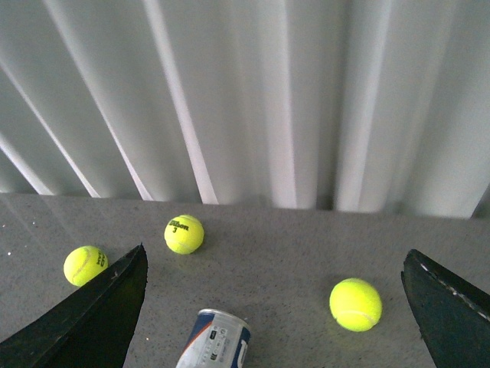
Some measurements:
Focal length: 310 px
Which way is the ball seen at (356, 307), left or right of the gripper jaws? right
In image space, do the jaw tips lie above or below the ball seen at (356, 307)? above
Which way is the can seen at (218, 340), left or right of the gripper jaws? left
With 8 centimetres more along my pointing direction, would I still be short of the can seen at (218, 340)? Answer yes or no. yes
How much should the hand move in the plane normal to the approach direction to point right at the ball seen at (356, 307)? right: 13.5 centimetres, then down: 26.0 centimetres
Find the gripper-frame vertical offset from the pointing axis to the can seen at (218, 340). down: 26.8 centimetres
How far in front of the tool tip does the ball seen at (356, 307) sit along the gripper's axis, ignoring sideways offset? about 18.7 centimetres
